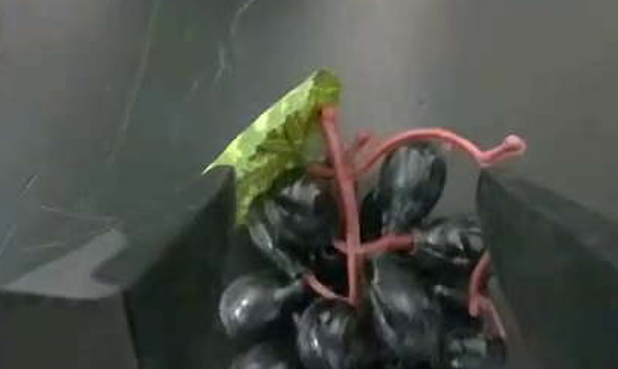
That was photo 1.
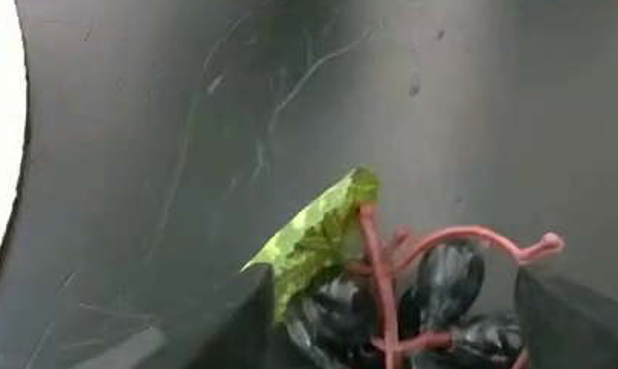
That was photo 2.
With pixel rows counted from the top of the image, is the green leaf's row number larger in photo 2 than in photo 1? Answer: Yes.
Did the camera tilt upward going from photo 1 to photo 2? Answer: Yes.
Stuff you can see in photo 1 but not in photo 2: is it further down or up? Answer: Down.
